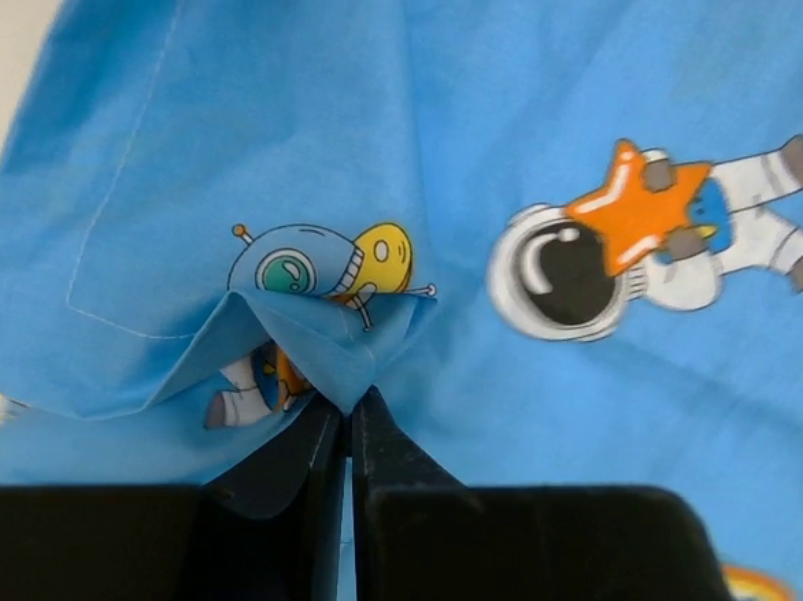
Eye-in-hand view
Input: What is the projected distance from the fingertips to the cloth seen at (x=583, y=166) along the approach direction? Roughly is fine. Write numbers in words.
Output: Three centimetres
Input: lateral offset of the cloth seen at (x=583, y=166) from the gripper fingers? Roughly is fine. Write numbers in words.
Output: Six centimetres to the right
